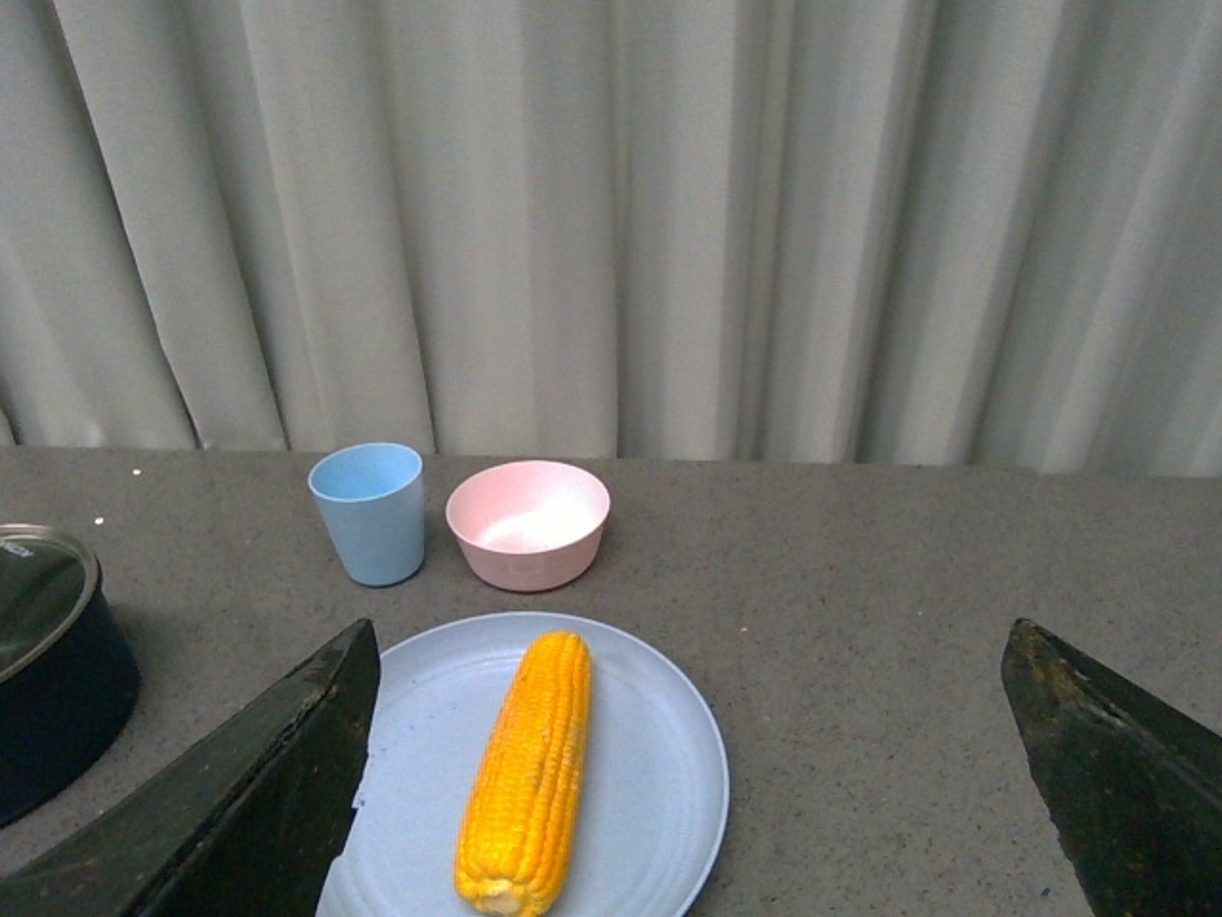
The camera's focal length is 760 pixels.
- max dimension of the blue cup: 104 mm
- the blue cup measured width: 66 mm
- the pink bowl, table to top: 44 mm
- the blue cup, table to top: 84 mm
